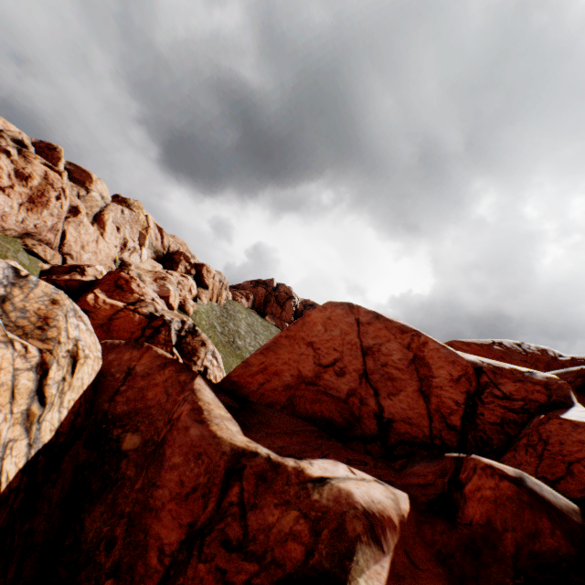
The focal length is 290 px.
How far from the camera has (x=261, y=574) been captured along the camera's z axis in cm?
726

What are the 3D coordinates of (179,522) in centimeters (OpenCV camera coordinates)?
(-345, 702, 894)

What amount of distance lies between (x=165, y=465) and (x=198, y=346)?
11.3 m

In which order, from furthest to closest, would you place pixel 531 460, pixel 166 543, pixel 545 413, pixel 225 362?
pixel 225 362 > pixel 545 413 > pixel 531 460 > pixel 166 543

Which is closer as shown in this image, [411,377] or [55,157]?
[411,377]

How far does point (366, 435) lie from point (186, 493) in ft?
38.5

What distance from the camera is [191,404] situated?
11.9 metres

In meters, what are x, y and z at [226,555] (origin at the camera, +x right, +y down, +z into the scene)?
(-1.79, 7.09, 7.89)

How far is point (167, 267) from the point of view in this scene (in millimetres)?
47875

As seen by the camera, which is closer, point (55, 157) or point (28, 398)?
point (28, 398)

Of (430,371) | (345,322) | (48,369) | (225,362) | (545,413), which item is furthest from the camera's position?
(225,362)

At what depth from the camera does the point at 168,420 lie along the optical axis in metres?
12.5

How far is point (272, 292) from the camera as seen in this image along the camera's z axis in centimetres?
7506

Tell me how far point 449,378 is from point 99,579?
18.2m

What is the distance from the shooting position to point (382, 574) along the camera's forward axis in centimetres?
732

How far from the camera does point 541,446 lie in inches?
484

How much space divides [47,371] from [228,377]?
10657 mm

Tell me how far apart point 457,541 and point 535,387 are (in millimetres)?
11562

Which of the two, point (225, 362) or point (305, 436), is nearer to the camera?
point (305, 436)

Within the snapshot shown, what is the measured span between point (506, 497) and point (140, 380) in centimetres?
1531

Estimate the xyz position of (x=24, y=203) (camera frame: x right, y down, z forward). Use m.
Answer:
(-17.97, -5.97, 19.59)

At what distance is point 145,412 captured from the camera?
43.2 ft

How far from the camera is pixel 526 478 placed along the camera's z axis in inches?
364
